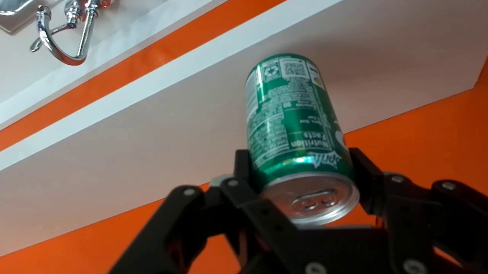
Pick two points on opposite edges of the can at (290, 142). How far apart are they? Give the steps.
True size: about 5.4 cm
Opposite edges: (250, 156), (339, 126)
Size in the image = sqrt((339 - 250)^2 + (156 - 126)^2) = 94 px
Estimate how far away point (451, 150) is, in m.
0.302
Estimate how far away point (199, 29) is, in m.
0.613
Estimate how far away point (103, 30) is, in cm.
72.6
